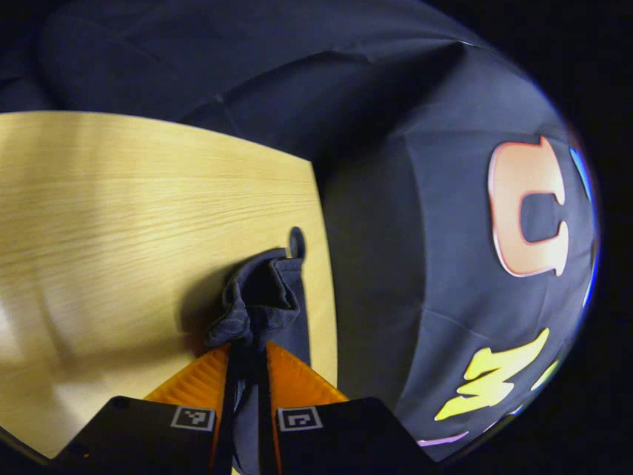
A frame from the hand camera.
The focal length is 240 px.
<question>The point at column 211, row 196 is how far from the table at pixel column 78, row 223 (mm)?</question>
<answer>Approximately 116 millimetres</answer>
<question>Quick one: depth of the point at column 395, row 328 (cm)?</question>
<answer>Approximately 41.3 centimetres</answer>
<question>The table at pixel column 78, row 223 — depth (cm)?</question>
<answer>Approximately 8.0 centimetres</answer>
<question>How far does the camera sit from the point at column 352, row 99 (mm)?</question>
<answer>Approximately 358 millimetres</answer>
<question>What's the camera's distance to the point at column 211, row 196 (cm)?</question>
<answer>Approximately 18.5 centimetres</answer>
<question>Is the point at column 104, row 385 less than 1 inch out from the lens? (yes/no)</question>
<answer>No</answer>
